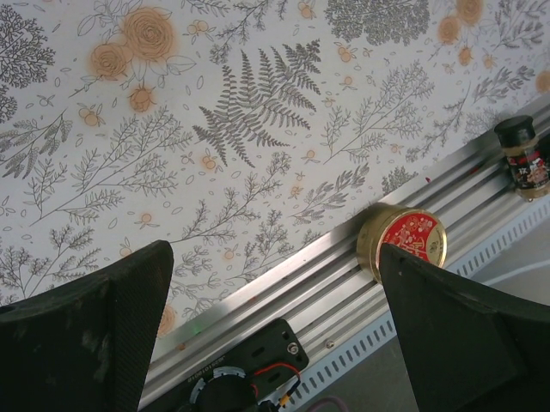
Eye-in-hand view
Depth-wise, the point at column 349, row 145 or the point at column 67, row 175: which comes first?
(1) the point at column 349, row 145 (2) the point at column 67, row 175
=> 2
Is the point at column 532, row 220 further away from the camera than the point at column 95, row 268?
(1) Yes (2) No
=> 1
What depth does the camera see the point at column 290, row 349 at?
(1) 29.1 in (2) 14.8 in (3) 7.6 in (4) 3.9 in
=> 2
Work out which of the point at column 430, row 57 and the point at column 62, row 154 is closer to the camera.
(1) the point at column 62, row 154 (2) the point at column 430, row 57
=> 1
